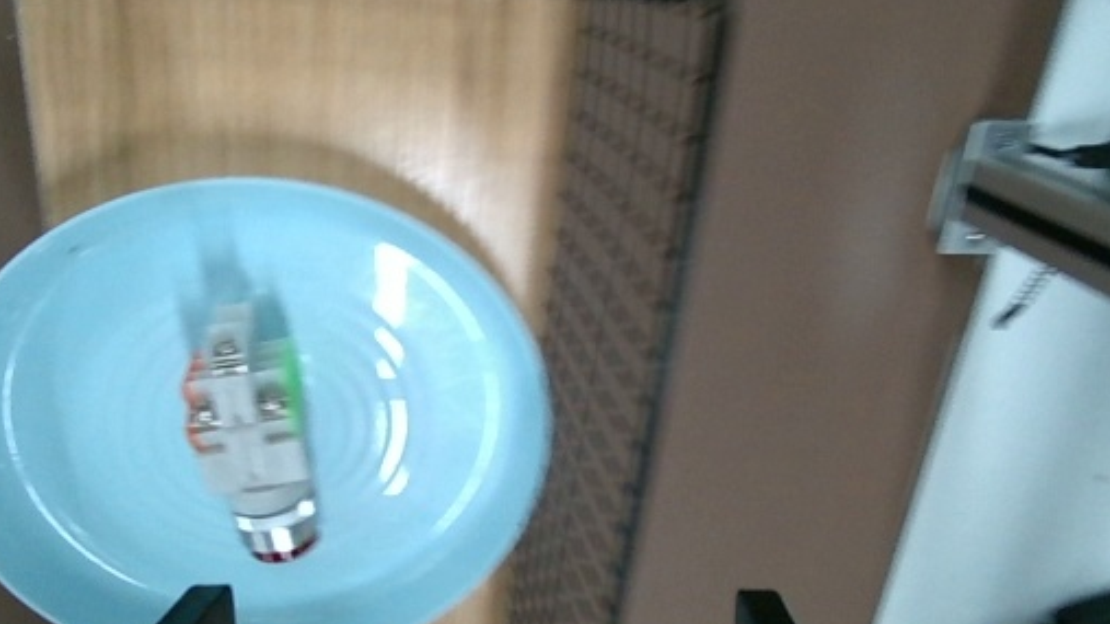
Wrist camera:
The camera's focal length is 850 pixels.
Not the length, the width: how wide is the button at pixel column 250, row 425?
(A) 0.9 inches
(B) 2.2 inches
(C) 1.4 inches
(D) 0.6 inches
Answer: C
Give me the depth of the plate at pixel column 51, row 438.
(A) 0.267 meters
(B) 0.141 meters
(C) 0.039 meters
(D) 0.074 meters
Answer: A
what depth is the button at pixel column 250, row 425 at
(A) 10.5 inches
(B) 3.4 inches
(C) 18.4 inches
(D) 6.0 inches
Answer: A
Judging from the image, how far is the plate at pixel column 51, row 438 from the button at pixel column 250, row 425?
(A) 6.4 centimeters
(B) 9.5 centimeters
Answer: A
